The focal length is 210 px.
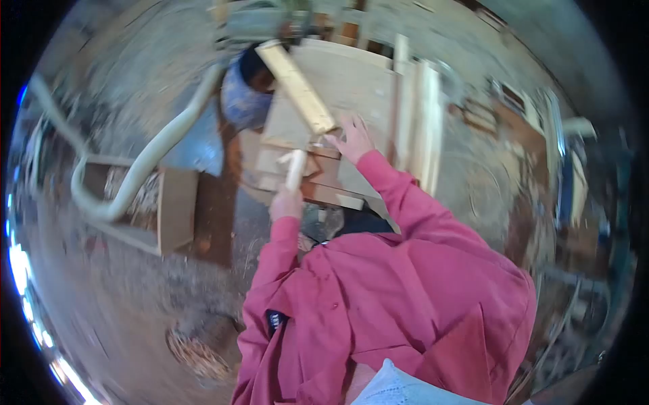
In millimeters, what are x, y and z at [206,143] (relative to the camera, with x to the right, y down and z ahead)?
(-907, -461, 1352)

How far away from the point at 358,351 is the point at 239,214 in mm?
1465

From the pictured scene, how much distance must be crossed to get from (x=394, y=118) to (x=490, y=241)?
5.754 ft

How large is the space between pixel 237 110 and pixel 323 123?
65.9 cm

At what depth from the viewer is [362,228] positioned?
668 mm

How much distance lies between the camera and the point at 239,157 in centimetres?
148.1

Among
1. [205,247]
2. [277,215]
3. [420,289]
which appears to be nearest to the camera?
[420,289]

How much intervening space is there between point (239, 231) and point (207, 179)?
496 mm

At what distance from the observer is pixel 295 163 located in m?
0.612

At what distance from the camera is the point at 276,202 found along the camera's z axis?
595 millimetres

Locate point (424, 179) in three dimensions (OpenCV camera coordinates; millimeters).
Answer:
(320, -79, 620)

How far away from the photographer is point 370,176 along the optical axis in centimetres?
48.7

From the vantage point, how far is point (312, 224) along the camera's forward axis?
149.5cm

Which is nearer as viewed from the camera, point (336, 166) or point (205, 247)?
point (336, 166)

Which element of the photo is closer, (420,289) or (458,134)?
(420,289)

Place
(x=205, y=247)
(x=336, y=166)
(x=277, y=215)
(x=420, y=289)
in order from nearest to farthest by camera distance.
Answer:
1. (x=420, y=289)
2. (x=277, y=215)
3. (x=336, y=166)
4. (x=205, y=247)

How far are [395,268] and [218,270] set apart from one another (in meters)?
1.631

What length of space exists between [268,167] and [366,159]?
0.304 meters

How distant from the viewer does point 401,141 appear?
62.2 cm

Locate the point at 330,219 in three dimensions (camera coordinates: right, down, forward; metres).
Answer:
(0.036, 0.119, 1.571)

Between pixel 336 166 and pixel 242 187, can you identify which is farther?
pixel 242 187

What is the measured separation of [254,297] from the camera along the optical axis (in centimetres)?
35.9

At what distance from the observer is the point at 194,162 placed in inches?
51.71
